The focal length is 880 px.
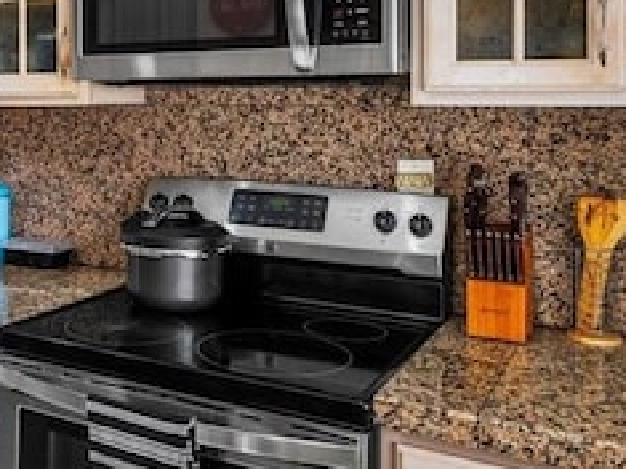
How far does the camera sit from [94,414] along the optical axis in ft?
5.47

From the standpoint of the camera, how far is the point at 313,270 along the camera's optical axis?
2.10 meters

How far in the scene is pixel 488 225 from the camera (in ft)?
6.27

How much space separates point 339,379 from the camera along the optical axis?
5.26 ft

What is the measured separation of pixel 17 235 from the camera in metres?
2.55

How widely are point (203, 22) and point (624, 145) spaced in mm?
885

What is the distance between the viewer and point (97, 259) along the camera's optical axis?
8.03ft

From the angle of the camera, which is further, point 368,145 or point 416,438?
point 368,145

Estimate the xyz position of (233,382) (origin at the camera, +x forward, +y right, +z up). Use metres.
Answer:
(1.57, -0.14, -0.25)

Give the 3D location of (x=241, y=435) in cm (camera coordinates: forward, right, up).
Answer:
(156, -13, -33)

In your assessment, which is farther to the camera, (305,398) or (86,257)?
(86,257)

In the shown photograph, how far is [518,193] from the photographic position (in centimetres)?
194

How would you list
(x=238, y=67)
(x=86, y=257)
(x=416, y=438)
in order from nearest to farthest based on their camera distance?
(x=416, y=438)
(x=238, y=67)
(x=86, y=257)

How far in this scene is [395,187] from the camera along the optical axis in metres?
2.10

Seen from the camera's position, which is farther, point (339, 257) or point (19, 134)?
point (19, 134)

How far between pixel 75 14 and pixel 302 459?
1.15 metres

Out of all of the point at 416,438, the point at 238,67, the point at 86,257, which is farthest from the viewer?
the point at 86,257

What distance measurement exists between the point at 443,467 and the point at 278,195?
0.82 m

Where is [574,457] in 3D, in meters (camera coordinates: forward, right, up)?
(1.42, 0.35, -0.30)

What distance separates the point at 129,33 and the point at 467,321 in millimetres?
955

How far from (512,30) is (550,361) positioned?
61 cm

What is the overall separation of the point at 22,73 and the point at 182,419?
1.05 meters

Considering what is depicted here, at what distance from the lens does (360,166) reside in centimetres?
213
